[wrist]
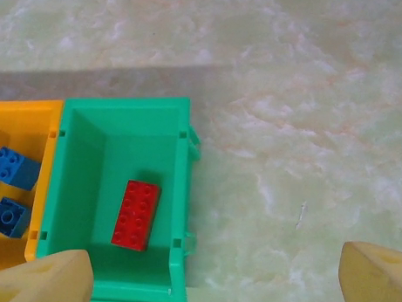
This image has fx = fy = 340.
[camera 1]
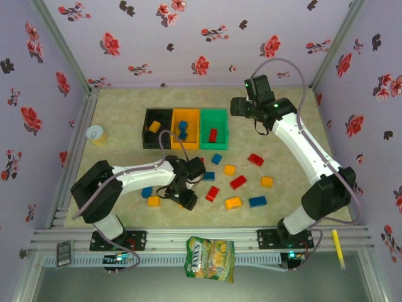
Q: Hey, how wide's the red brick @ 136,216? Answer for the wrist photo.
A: Approx. 0.033 metres.
